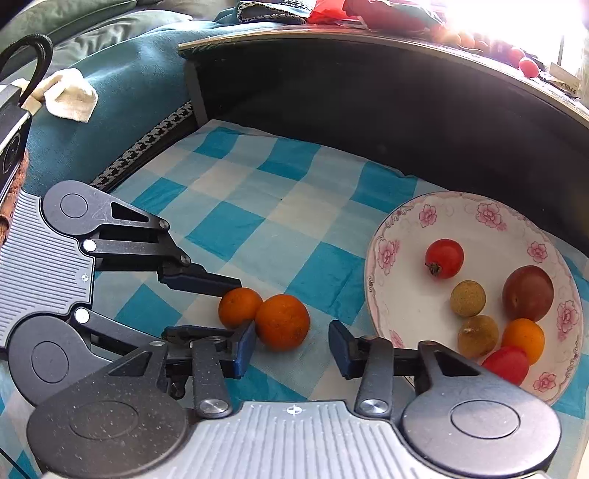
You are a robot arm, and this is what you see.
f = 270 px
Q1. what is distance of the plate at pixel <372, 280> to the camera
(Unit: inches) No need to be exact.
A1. 6 in.

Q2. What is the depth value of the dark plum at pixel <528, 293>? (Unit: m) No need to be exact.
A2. 0.13 m.

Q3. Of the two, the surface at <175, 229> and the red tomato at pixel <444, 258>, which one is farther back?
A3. The surface at <175, 229>.

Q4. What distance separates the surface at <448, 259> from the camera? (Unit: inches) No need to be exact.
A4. 6 in.

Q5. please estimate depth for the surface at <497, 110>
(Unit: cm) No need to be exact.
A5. 15 cm.

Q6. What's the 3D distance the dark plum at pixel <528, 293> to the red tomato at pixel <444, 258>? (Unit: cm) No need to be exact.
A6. 7 cm.

